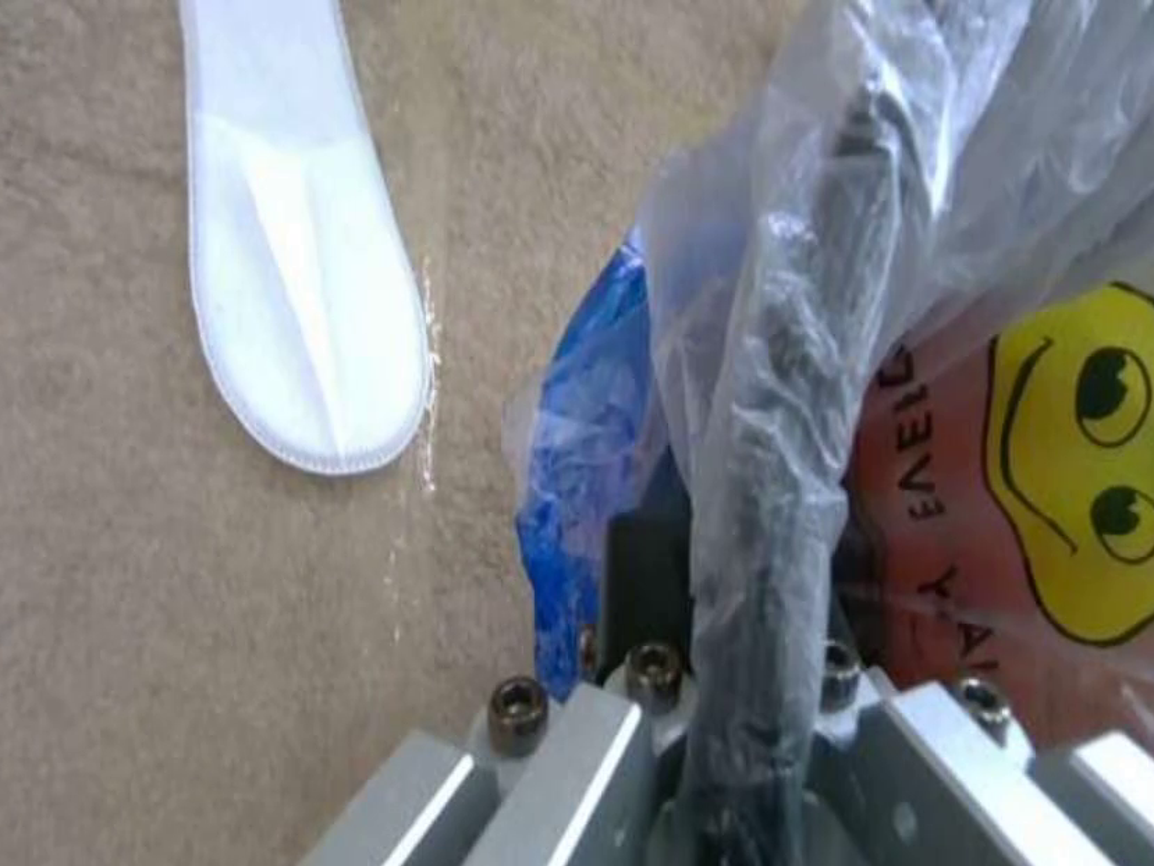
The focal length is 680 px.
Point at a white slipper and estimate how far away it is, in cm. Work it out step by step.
Location: (306, 304)
Opposite edges: (189, 252), (391, 212)
Apparent span = sqrt((391 - 189)**2 + (252 - 212)**2) = 206 px
True span ~ 10.4 cm
Depth = focal length * true span / apparent span = 680 * 10.4 / 206 = 34.3 cm
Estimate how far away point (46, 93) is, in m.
0.309
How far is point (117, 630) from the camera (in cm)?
26.8
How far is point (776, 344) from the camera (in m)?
0.097
